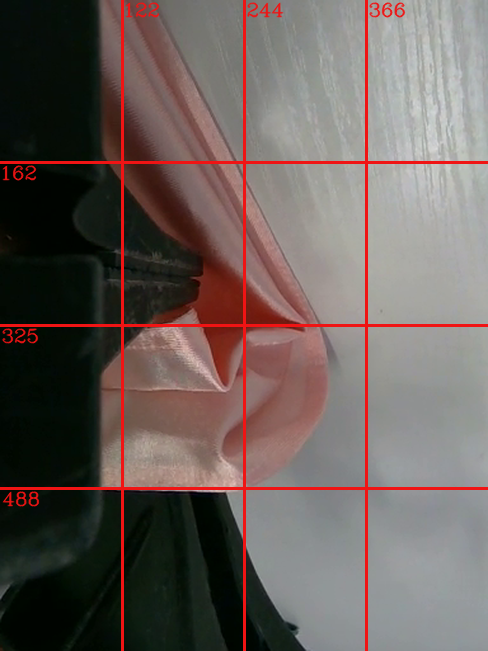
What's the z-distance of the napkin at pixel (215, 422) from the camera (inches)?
5.6 inches
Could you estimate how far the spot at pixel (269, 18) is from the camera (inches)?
4.0 inches
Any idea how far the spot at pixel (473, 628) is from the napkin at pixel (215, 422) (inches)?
14.4 inches
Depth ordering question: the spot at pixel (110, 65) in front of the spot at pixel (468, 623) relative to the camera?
Yes
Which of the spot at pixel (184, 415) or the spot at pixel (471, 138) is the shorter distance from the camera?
The spot at pixel (471, 138)
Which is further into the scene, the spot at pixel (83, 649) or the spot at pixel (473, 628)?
The spot at pixel (473, 628)
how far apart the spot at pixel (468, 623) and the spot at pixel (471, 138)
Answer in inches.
15.5 inches
